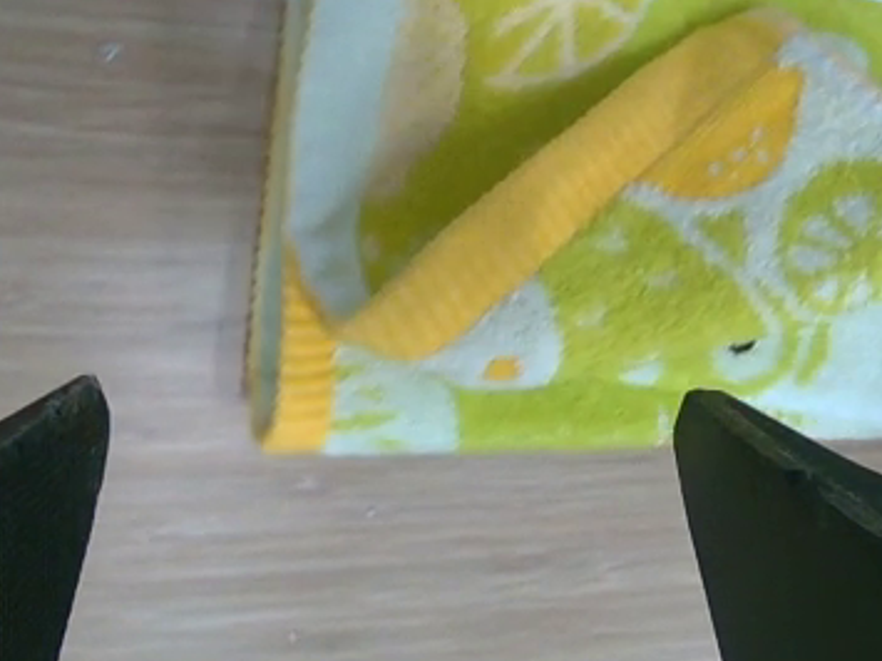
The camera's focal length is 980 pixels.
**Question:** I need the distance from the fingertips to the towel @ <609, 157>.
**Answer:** about 3.4 inches

